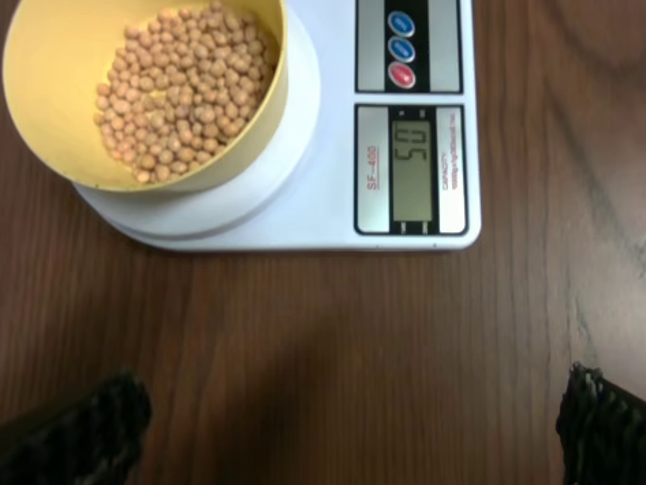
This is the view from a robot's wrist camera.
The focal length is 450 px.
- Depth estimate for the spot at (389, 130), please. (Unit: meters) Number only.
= 0.219
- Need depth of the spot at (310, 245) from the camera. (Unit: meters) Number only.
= 0.213
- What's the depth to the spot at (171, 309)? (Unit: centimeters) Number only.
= 24.0
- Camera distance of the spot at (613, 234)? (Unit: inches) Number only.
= 8.1
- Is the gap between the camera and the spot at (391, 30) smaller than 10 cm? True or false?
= False
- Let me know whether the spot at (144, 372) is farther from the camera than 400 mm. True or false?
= False
